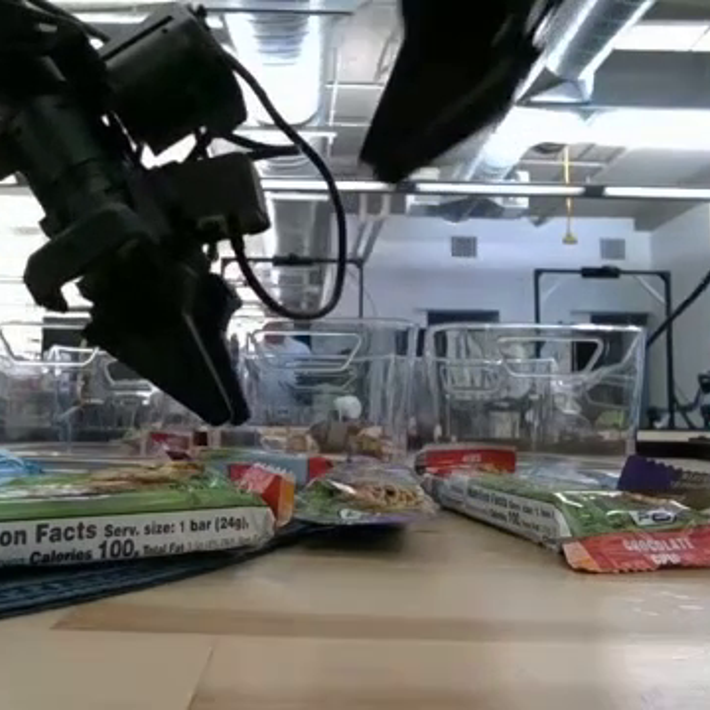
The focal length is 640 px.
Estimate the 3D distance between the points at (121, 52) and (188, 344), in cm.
18.4
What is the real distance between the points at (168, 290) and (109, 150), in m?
0.100
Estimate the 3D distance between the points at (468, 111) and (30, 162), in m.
0.243
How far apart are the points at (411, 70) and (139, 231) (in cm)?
14.8
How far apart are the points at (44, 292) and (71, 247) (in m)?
0.022
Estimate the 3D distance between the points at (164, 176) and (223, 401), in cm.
12.4
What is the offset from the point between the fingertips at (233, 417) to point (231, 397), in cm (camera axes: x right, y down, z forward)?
-0.3, -0.9, 2.3
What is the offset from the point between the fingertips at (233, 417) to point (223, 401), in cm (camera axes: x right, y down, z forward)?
-0.2, -1.0, -2.6
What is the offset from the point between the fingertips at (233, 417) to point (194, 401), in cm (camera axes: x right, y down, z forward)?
-1.7, -1.0, -2.6
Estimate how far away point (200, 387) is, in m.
0.316
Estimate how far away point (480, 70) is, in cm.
28.4
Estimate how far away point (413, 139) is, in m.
0.306
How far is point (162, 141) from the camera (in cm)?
36.7
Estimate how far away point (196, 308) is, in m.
0.385
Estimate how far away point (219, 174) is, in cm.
33.3
